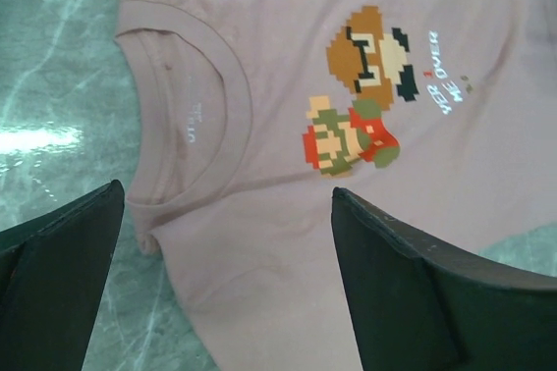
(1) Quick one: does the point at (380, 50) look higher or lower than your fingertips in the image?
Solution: The point at (380, 50) is higher in the image.
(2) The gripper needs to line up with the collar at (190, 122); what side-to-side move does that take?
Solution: About 4 centimeters left, I think.
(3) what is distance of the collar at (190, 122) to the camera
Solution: The collar at (190, 122) sits about 32 centimeters away.
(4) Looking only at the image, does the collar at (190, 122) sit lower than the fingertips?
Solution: No.
